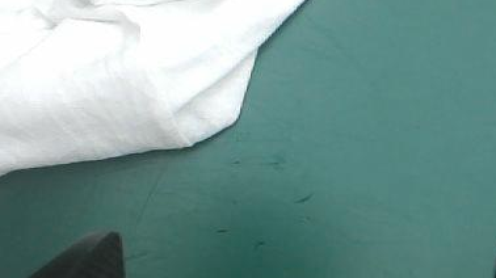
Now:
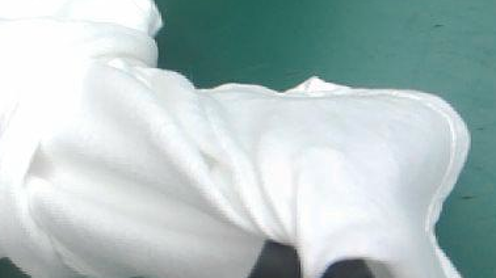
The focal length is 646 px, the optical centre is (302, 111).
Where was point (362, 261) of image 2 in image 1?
moved
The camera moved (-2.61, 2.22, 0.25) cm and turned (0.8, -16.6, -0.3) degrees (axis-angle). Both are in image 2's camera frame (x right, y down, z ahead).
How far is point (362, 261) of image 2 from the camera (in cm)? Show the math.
Match in image 1: it moved, so can't triangulate
Depth by eye ≈ 10.7 cm
